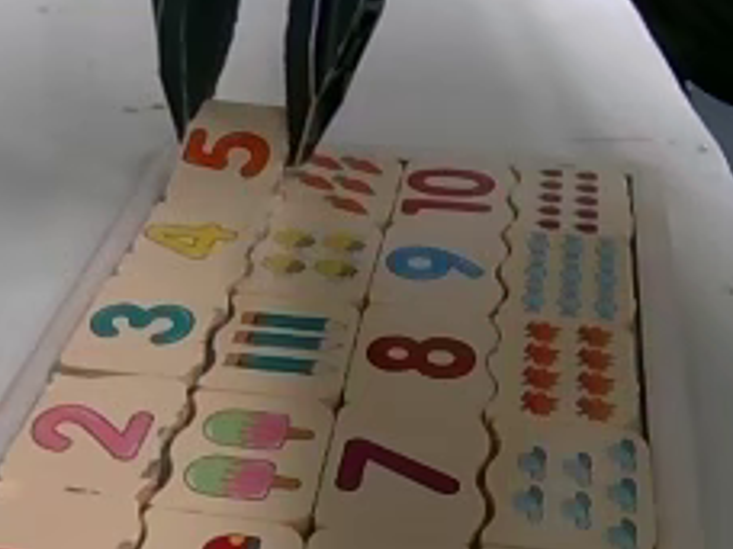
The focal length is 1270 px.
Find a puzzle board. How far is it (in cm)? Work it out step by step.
Location: (329, 483)
Endpoints: (7, 397), (696, 504)
Span in pixels = sqrt((696 - 7)**2 + (504 - 397)**2) = 697 px
Physical span ~ 12.9 cm
Distance from the camera = focal length * physical span / span in pixels = 1270 * 12.9 / 697 = 23.5 cm
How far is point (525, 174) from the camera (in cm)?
31.5
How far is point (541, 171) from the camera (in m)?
0.317
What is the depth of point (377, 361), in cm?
25.1
